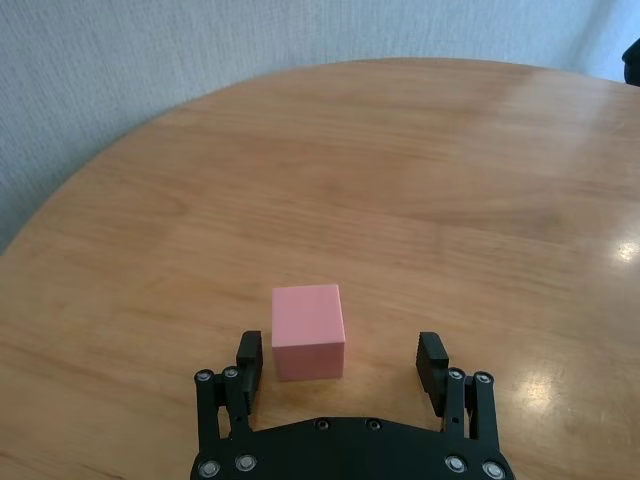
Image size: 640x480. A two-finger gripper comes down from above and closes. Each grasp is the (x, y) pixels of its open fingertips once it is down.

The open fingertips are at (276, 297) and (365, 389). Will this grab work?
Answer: Yes

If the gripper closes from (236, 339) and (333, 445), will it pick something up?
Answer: No

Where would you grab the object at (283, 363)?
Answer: [[253, 346], [365, 339]]

